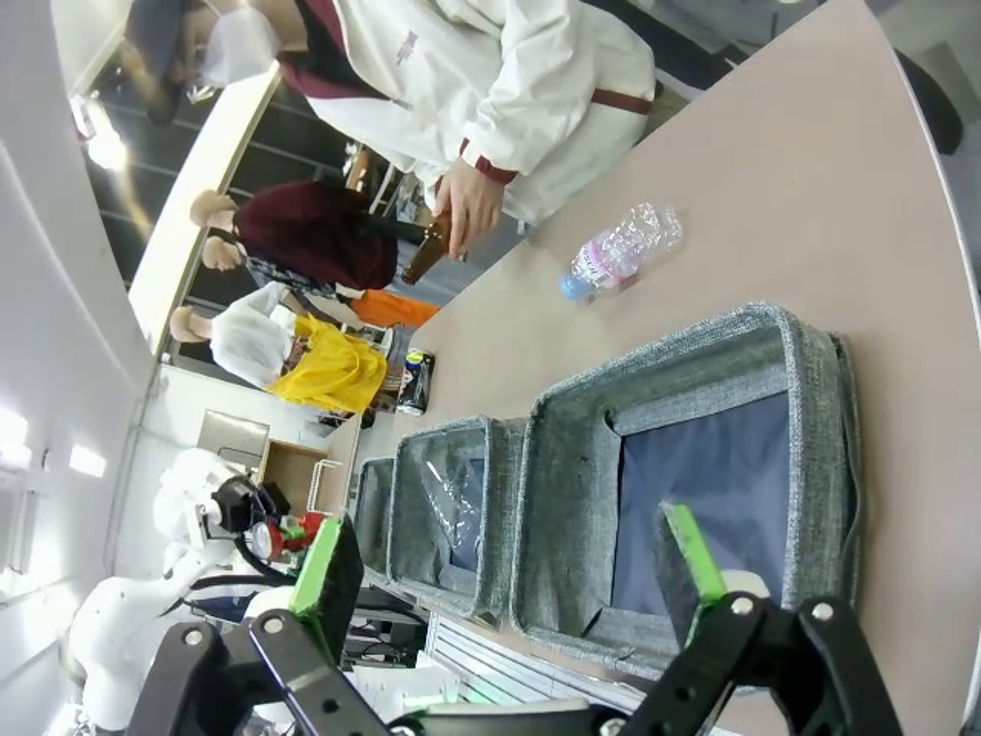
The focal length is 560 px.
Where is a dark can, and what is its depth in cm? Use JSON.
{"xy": [413, 379], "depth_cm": 112.1}
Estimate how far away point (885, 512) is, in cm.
26.9
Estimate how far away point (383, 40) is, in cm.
67.4
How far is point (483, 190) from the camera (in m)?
0.721
